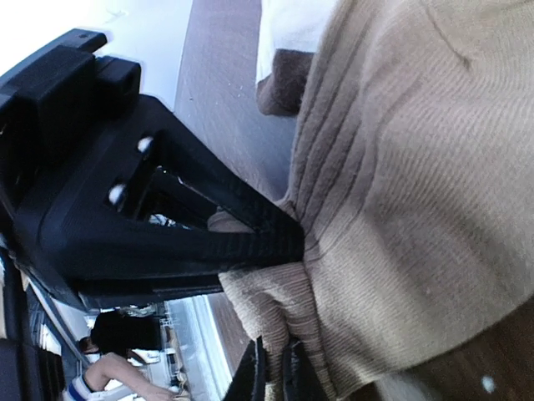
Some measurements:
Does the tan-brown ribbed fabric sock appear on the right-hand side relative to the gripper? Write 1 for yes and 0 for no.
Answer: 1
Would the jaws have to travel up or down in the wrist-cam image to be aimed directly at the tan-brown ribbed fabric sock?
Answer: Up, toward the tan-brown ribbed fabric sock.
Compute the depth of the tan-brown ribbed fabric sock in camera coordinates.
Answer: 5.7 cm.
